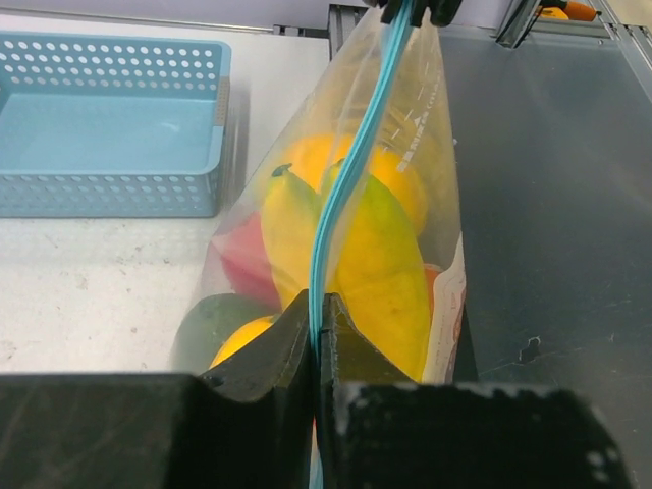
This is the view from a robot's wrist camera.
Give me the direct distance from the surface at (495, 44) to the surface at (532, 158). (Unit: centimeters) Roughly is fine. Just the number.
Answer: 26
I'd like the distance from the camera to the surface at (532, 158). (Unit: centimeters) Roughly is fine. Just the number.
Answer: 59
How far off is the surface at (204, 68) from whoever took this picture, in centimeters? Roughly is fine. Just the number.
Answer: 55
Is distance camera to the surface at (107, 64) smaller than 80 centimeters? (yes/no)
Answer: yes
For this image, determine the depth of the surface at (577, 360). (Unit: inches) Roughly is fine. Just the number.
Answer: 17
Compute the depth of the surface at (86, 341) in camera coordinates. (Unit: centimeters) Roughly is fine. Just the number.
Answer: 41
